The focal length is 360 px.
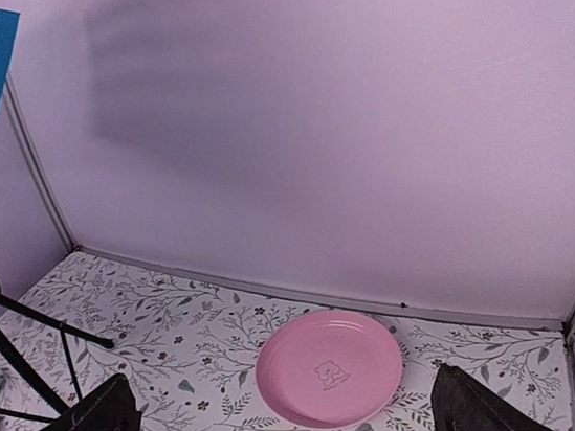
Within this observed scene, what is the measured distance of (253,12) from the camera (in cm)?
39.8

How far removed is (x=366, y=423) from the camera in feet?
1.26

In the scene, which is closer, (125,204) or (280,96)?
(280,96)

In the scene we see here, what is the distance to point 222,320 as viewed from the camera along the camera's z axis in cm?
58.0

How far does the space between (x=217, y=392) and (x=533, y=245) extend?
0.49 m

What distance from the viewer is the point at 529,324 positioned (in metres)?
0.45

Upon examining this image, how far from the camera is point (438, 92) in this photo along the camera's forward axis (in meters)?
0.37

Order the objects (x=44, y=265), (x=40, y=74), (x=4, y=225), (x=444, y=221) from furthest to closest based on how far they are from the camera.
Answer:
1. (x=44, y=265)
2. (x=4, y=225)
3. (x=40, y=74)
4. (x=444, y=221)

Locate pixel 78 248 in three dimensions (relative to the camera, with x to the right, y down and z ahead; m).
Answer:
(-0.584, 0.093, 0.877)

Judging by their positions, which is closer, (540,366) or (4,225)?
(540,366)

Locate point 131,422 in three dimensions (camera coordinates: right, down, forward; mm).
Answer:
(-47, 63, 89)

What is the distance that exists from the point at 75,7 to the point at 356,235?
0.62 meters

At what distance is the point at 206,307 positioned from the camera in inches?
24.10

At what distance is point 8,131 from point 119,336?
0.61 m

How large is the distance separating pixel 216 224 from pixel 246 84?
26.3 centimetres

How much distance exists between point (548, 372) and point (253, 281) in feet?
1.71

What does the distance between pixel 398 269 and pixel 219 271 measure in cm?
34.7

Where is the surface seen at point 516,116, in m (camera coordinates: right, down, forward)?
(0.266, -0.114, 0.344)

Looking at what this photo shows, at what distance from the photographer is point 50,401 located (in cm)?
27.0

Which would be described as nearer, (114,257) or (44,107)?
(44,107)

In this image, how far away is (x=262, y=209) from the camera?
56.2 centimetres

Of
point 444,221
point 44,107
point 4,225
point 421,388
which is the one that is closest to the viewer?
point 421,388

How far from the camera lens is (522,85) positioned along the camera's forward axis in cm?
32.3
